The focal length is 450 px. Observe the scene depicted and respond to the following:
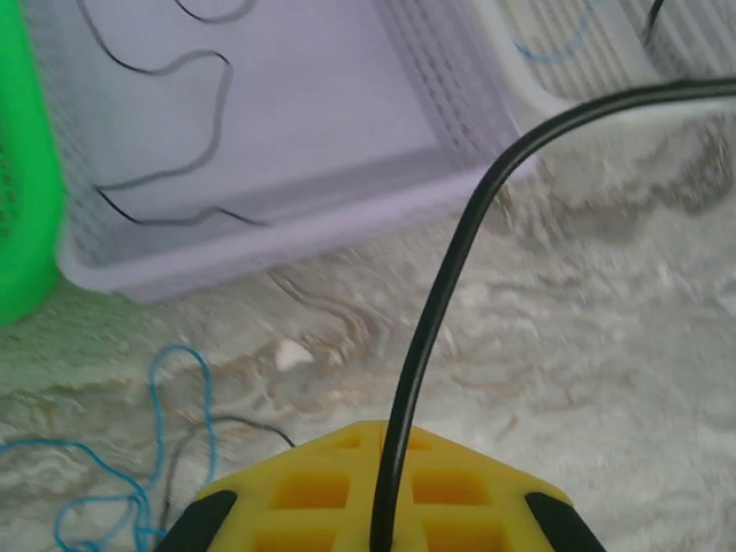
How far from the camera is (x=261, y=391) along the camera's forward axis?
0.27 metres

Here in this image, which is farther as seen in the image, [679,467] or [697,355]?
[697,355]

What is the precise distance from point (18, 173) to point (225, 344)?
135mm

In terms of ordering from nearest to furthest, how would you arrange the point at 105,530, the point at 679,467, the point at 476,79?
the point at 105,530
the point at 476,79
the point at 679,467

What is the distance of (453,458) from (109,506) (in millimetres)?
240

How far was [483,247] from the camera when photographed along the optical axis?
333 millimetres

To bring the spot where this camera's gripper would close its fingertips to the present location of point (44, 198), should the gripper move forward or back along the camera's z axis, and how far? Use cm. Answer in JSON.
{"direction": "forward", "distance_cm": 8.9}

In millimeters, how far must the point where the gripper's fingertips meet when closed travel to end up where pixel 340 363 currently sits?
193

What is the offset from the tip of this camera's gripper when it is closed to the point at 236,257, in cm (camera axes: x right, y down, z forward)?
(-6.5, -4.4, 11.6)

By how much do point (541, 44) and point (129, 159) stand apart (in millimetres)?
357

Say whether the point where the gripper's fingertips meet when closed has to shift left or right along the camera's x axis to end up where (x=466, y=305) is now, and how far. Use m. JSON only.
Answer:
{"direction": "right", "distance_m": 0.063}

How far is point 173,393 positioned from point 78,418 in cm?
4.9

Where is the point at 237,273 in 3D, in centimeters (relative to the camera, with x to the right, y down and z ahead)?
(-8.3, -0.2, 27.4)

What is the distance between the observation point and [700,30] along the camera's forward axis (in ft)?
1.23

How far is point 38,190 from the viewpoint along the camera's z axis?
0.597 feet

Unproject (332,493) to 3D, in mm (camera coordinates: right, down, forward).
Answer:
(-7, 35, 72)

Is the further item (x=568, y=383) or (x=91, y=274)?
(x=568, y=383)

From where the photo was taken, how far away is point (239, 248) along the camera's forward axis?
208mm

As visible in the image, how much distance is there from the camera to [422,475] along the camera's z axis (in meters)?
0.07

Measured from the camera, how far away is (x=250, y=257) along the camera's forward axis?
21.5 cm

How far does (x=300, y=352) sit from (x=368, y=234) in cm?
8.9

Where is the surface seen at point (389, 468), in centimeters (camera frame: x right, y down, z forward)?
(0.2, 2.7, 6.2)

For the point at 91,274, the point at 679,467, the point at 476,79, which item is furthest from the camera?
the point at 679,467

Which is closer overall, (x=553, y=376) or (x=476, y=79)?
(x=476, y=79)

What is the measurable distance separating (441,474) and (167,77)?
337 millimetres

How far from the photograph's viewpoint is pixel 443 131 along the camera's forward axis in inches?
13.40

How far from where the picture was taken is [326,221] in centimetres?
22.1
